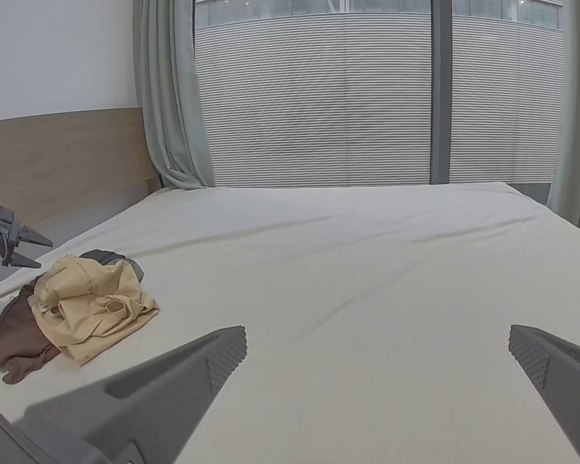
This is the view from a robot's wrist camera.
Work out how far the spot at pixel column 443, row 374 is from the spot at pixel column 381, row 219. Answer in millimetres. approx. 654 millimetres
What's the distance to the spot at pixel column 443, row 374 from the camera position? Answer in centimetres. approx. 37.9 centimetres
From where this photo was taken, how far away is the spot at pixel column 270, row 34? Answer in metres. approx. 1.344 metres
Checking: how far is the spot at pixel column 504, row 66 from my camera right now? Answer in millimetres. approx. 1012 millimetres
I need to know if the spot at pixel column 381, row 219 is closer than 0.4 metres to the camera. no
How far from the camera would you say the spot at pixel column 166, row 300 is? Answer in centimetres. approx. 68.0 centimetres
